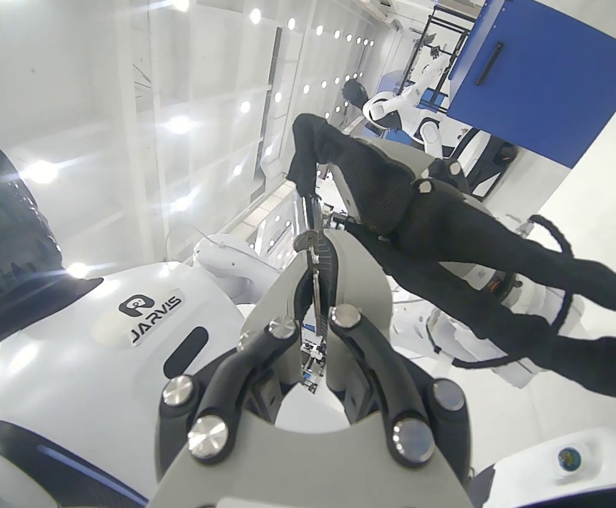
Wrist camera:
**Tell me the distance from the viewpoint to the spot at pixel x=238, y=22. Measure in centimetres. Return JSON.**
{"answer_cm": 379.6}

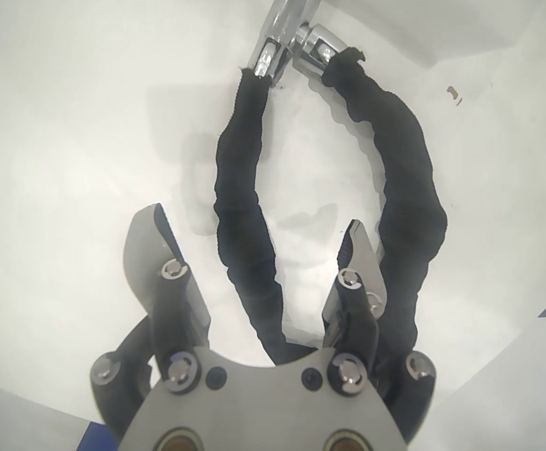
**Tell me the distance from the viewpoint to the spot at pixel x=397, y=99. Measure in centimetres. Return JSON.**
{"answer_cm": 10.9}

